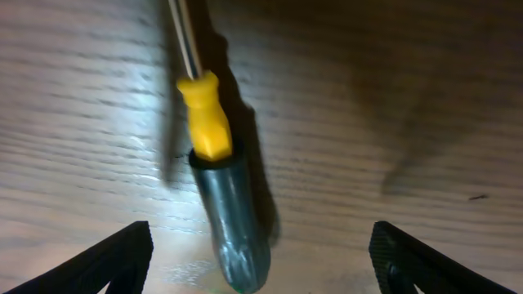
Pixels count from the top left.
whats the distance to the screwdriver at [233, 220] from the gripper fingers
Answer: 14 millimeters.
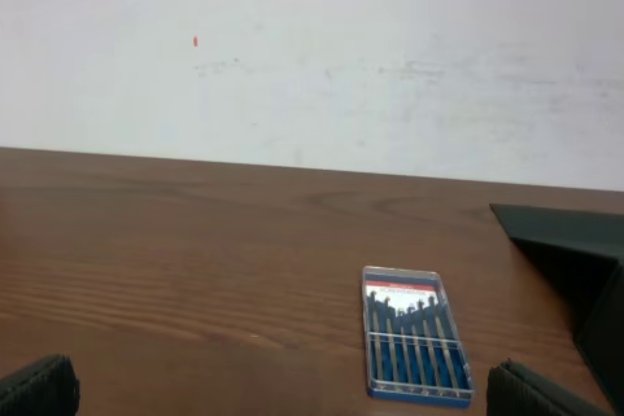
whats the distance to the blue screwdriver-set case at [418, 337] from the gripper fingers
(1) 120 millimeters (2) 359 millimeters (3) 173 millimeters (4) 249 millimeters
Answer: 4
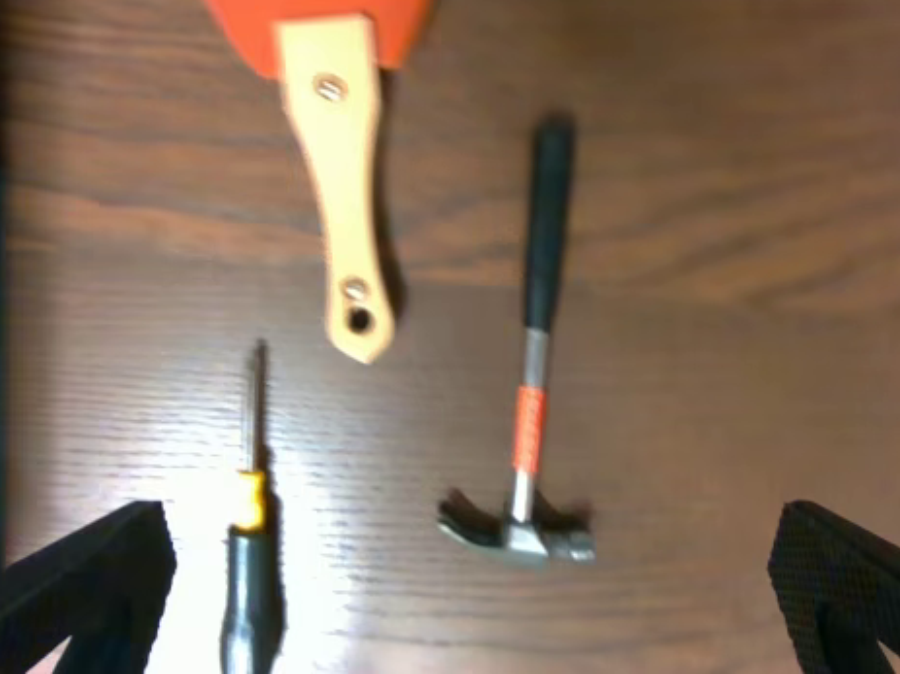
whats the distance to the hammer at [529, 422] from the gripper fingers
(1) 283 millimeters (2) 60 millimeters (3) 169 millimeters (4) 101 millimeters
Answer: 3
